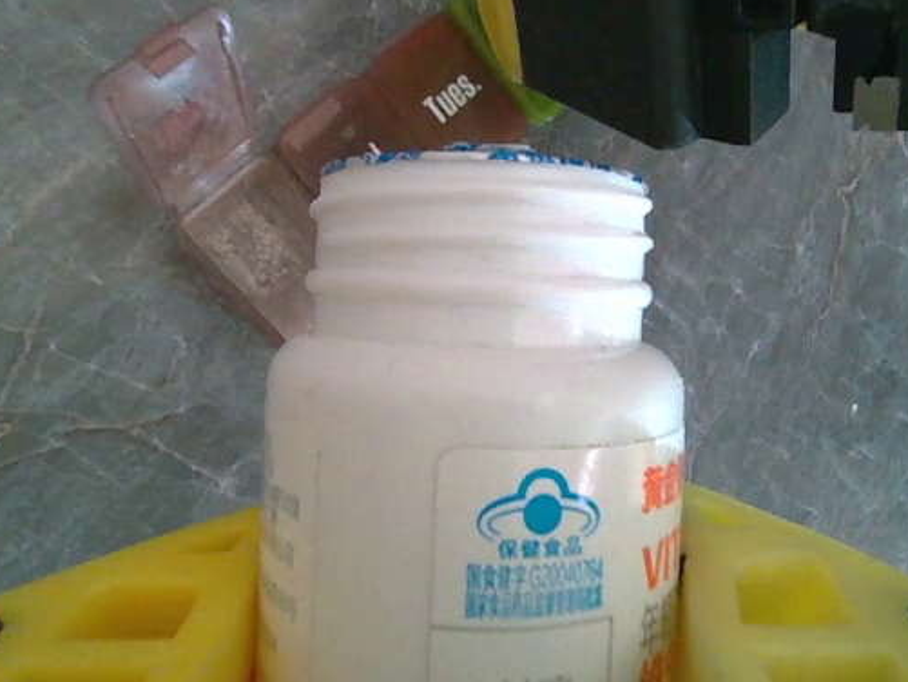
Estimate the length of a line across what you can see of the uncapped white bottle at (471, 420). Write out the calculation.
Real span ~ 4.1 cm
Edges: (265, 420), (682, 420)
Apparent span = 682 - 265 = 417 px
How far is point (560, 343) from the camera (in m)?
0.065
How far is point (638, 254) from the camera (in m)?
0.072
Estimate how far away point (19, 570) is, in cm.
14.6
